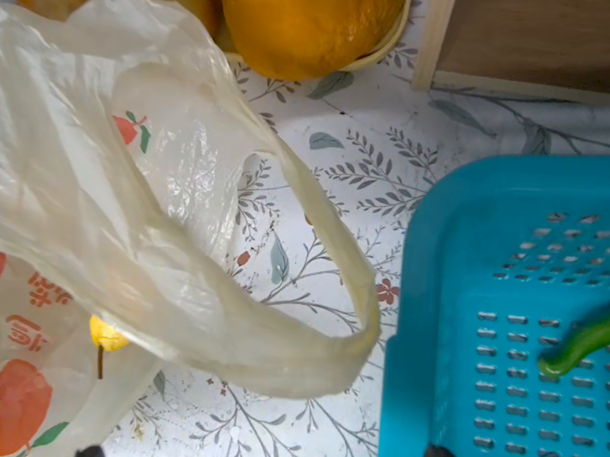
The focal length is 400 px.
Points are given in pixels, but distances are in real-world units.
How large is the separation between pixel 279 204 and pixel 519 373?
165 mm

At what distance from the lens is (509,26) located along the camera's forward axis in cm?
24.3

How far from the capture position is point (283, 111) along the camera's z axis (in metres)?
0.28

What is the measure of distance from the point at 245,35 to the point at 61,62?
13.0 centimetres

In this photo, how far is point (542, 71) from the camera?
0.24 meters

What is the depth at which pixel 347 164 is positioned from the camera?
265mm

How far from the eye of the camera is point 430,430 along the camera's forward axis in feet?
0.46

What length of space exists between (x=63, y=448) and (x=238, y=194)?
0.611 ft

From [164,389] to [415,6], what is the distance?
11.23 inches

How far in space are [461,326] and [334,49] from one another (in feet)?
0.54

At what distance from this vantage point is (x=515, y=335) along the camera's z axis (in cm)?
23.4

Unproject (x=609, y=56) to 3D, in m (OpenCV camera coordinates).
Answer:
(0.160, -0.085, 0.233)

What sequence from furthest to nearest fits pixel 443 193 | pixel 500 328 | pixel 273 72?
pixel 273 72
pixel 500 328
pixel 443 193

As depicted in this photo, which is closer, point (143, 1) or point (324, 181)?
point (143, 1)

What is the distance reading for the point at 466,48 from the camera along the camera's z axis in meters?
0.24

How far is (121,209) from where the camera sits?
11.7cm

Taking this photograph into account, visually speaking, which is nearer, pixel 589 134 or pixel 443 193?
pixel 443 193

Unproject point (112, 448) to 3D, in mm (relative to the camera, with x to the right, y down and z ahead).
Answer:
(-129, 137, 255)

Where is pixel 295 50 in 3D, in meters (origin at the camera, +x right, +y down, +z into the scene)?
(-0.007, -0.096, 0.237)

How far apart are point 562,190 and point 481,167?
1.04 inches

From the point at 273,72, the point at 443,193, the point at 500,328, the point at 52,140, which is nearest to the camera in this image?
the point at 52,140

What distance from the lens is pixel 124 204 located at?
117mm
